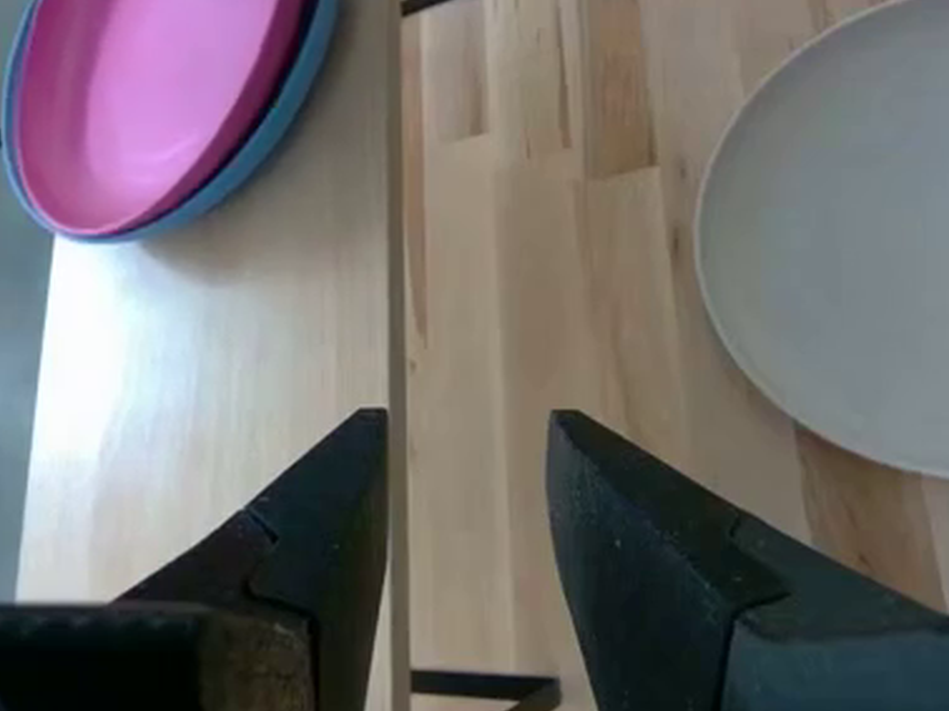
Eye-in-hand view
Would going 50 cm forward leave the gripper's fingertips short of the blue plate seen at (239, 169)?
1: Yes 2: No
2
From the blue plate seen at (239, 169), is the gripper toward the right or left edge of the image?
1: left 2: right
2
